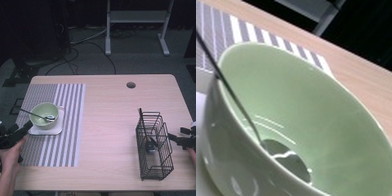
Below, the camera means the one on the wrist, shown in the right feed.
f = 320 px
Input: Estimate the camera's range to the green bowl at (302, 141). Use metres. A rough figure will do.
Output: 0.25 metres
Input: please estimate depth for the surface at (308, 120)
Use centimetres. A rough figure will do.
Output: 24 centimetres
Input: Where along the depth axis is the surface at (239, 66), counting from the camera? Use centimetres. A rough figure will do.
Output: 20 centimetres
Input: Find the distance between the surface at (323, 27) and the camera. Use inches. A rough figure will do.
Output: 87 inches
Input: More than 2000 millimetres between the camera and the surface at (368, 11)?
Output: yes
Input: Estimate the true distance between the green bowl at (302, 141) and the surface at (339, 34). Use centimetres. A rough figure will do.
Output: 250 centimetres
